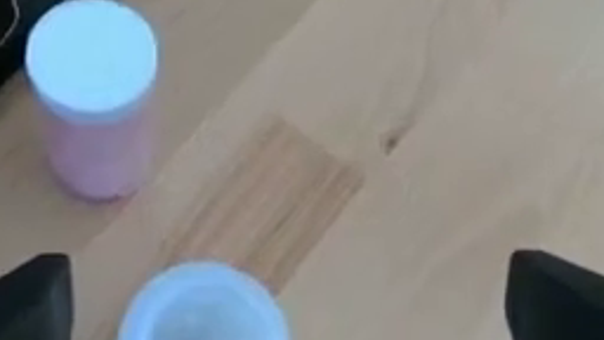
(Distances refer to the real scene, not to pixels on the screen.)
The straight-line distance between pixel (114,171) and pixel (12,3) is 55 mm.
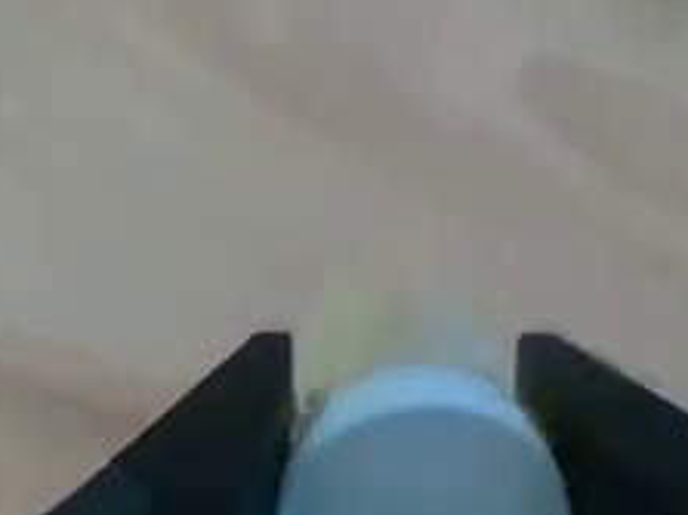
The straight-line distance between pixel (624,442) and pixel (220,325) is 140 mm.
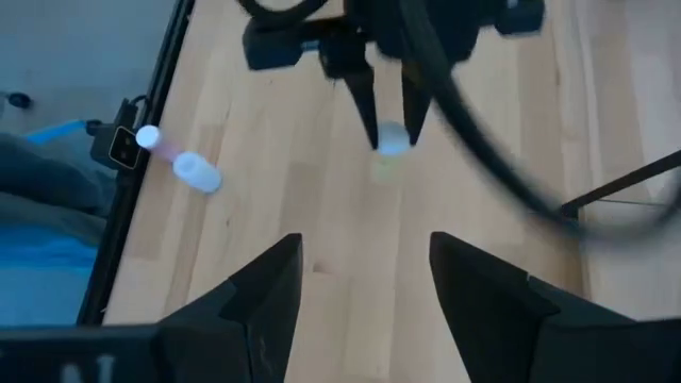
The straight-line distance between pixel (184,94) and pixel (398,109) is 294 mm.
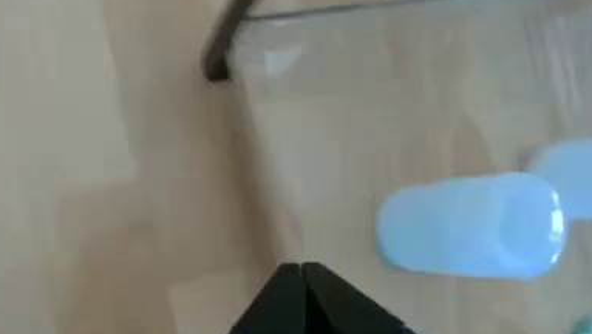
The straight-line distance between pixel (149,231) and pixel (116,158) is 34 mm.
